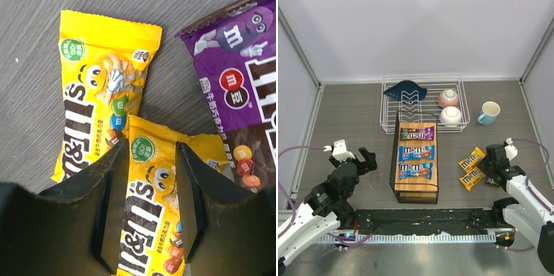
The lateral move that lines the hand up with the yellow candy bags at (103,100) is 2.9 cm to the left.
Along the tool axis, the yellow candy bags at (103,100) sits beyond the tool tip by 2.4 cm.
